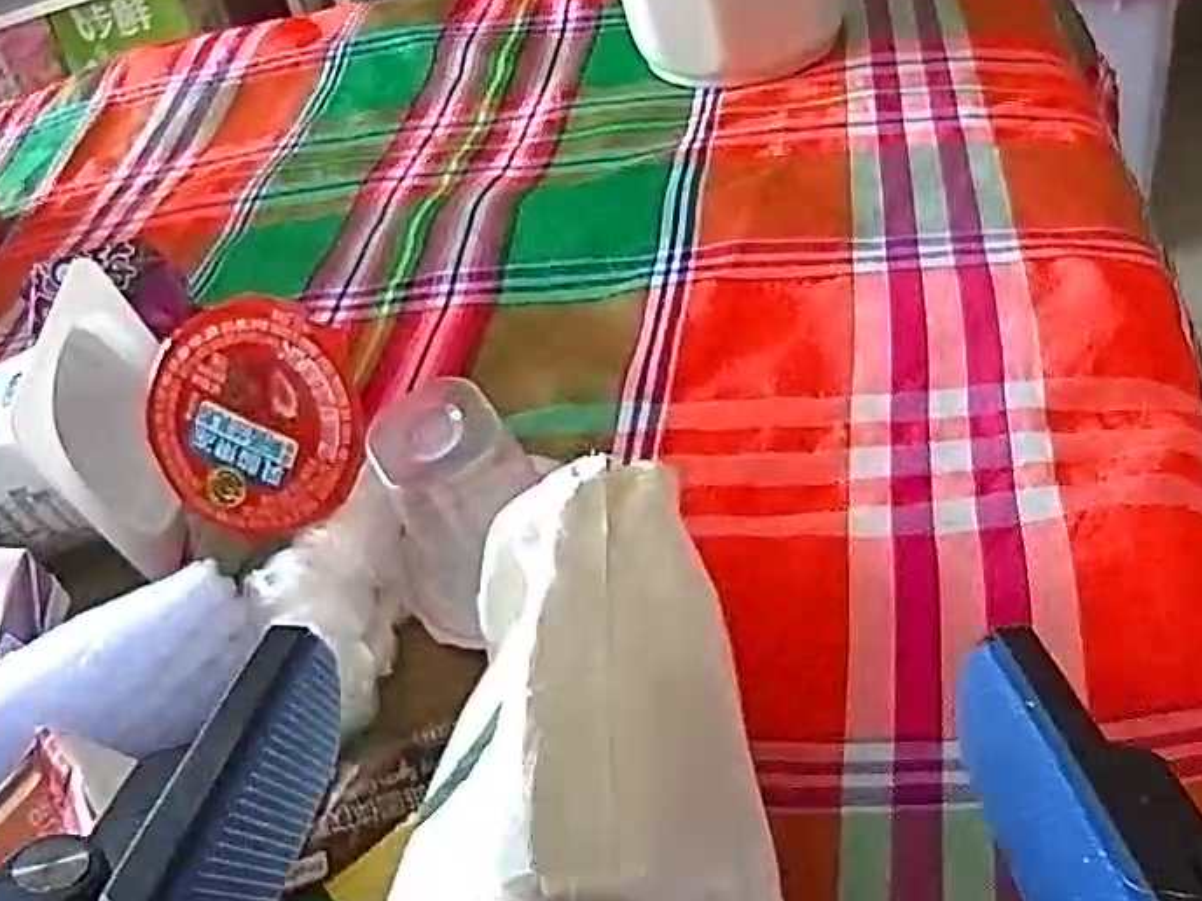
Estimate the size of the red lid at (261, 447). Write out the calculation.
True size ≈ 4.8 cm
Edges: (212, 307), (293, 538)
Size in the image = √((293 − 212)² + (538 − 307)²) = 245 px
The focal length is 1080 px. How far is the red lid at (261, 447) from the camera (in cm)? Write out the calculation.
Distance = focal length × true size ÷ size in the image = 1080 × 4.8 ÷ 245 = 21.2 cm
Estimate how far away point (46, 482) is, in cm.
21.1
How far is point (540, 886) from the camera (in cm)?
10.5
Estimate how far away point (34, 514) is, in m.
0.22
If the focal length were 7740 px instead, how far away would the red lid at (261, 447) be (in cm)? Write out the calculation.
Distance = focal length × true size ÷ size in the image = 7740 × 4.8 ÷ 245 = 151.6 cm
